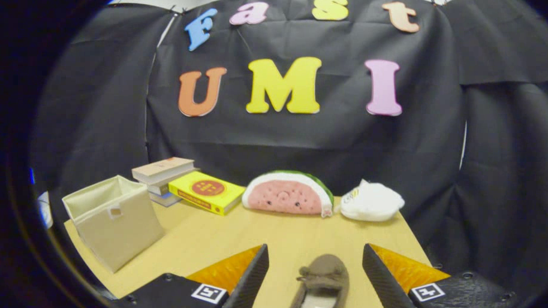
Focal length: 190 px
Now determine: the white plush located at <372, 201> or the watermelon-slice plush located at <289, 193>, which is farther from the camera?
The watermelon-slice plush, it's more distant.
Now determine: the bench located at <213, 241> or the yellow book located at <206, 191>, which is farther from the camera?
The yellow book, it's more distant.
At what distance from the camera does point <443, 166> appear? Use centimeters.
Roughly 61.5 cm.
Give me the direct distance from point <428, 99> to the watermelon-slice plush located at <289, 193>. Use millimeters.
approx 761 mm
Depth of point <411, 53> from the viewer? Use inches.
Estimated at 23.6 in.
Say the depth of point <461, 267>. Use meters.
Close to 0.365 m.
